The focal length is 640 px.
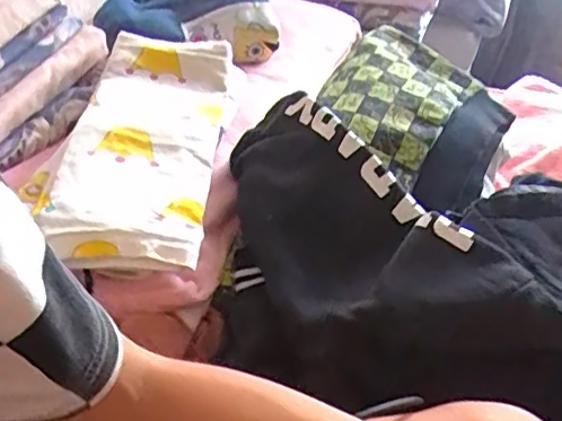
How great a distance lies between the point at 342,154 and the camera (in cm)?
54.0

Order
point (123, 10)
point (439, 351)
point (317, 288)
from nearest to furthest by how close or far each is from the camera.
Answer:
point (439, 351), point (317, 288), point (123, 10)

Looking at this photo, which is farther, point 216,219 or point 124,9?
point 124,9

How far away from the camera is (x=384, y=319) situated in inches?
17.94

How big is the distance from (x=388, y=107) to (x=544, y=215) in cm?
16.7

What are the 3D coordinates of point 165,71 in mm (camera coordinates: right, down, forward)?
(-121, -145, 670)

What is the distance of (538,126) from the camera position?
0.943 metres

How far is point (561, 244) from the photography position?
1.653ft

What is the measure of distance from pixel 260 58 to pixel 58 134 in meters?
0.295

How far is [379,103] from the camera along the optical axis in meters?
0.599

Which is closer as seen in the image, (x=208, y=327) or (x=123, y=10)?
(x=208, y=327)

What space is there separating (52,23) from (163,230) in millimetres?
311

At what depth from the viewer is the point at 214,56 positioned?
0.680 m

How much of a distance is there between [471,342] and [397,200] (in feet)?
0.460

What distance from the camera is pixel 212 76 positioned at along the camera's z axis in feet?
2.205

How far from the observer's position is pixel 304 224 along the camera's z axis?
1.751ft

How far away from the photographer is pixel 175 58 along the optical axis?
2.233ft

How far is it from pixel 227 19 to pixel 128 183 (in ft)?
1.175

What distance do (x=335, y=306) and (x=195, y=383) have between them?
0.167 meters

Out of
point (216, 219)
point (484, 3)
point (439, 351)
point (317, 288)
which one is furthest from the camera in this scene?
point (484, 3)

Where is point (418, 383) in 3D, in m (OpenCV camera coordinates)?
(0.096, 0.121, 0.451)

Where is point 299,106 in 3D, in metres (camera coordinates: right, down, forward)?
(0.017, -0.095, 0.588)

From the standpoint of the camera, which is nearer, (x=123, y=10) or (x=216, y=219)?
(x=216, y=219)
